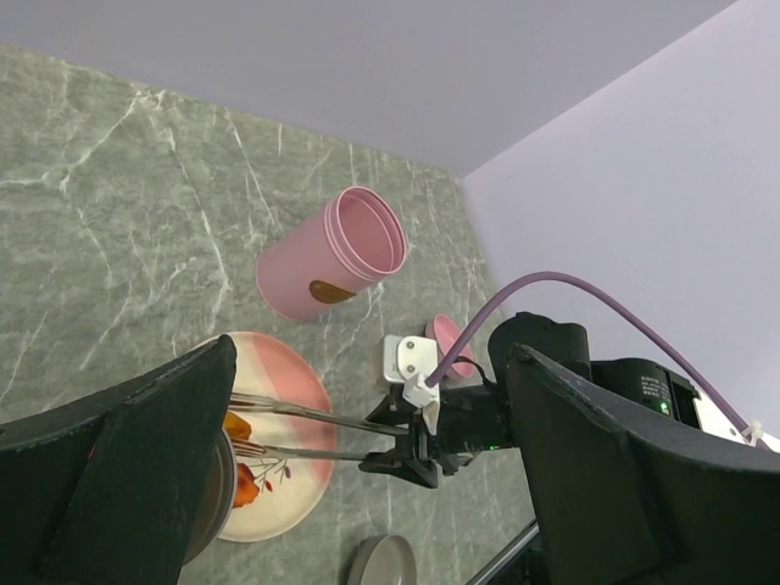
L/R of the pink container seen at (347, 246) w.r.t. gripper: left
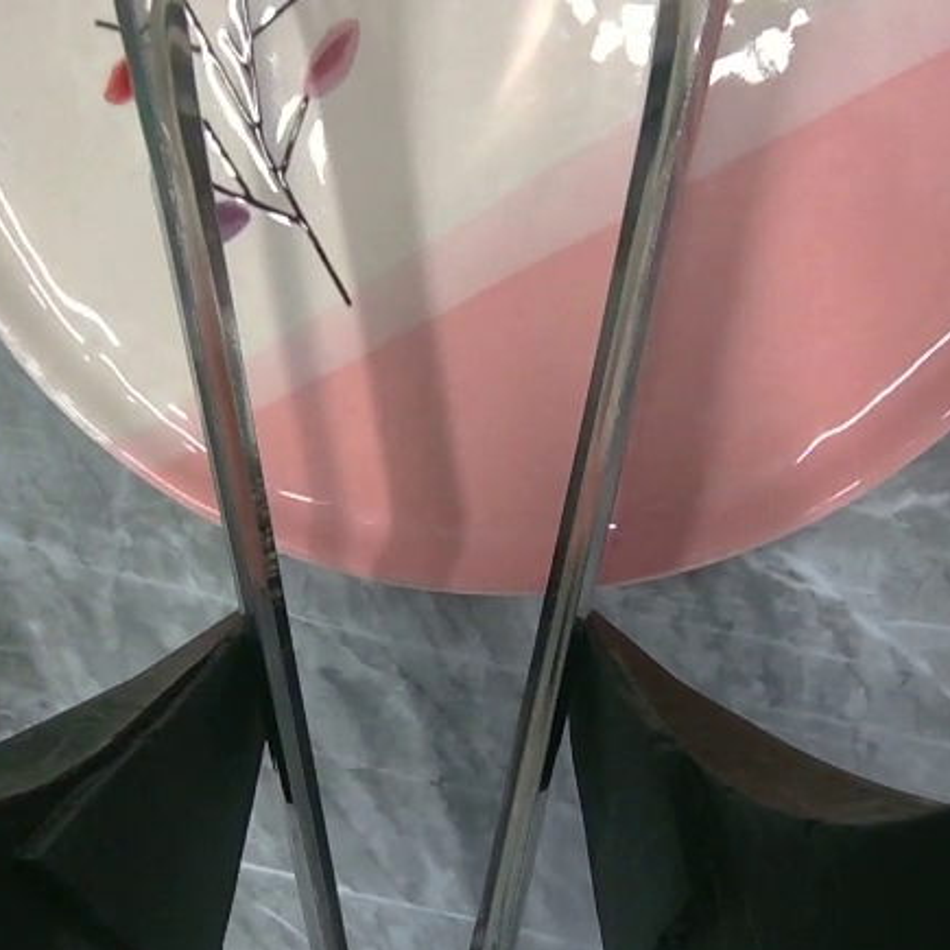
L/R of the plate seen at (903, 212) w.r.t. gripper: right
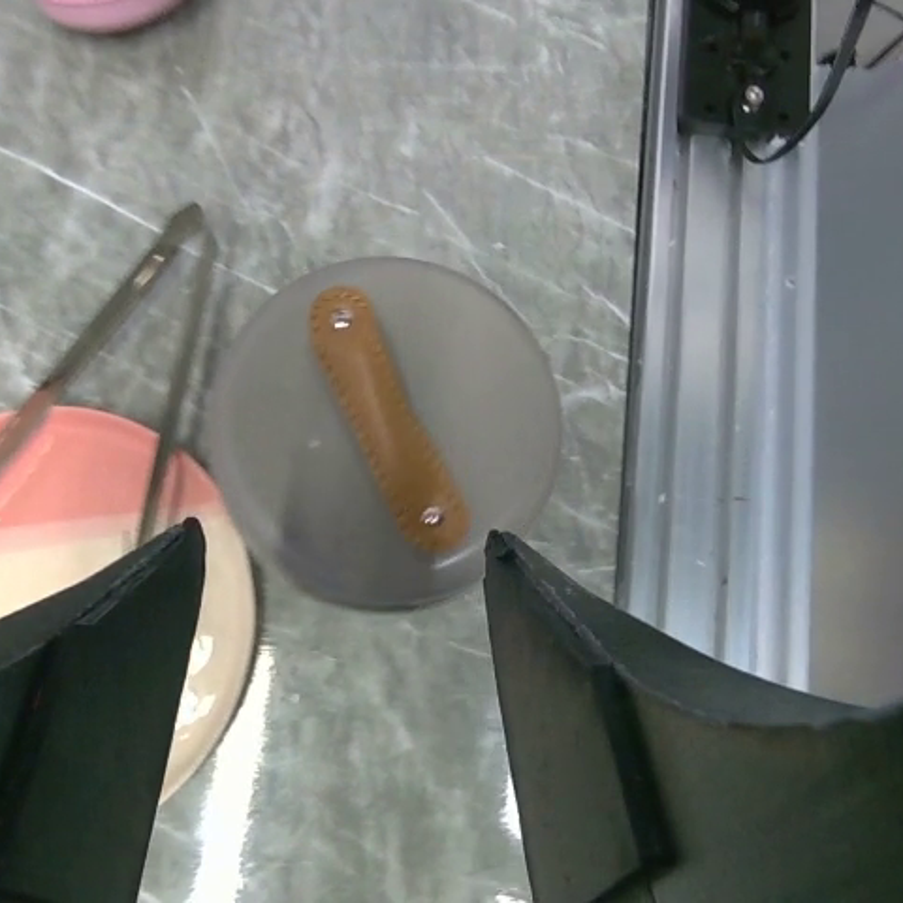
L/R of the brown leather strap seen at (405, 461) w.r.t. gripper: right
